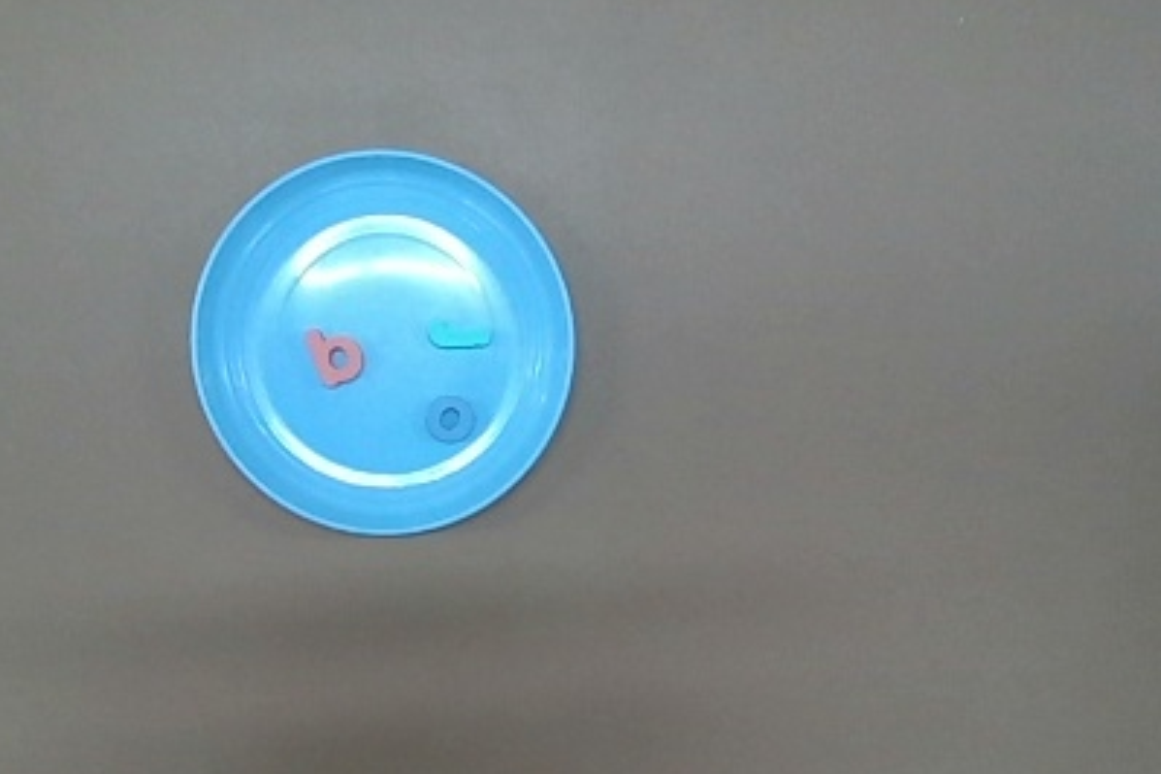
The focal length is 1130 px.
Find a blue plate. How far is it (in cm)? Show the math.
Position in the image: (248, 408)
Endpoints: (193, 343), (577, 343)
Size in the image = 577 - 193 = 384 px
Real size ≈ 19.8 cm
Distance from the camera = focal length × real size / size in the image = 1130 × 19.8 / 384 = 58.3 cm
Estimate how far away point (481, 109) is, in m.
0.590
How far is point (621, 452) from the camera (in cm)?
61.8
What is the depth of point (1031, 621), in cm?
64.0
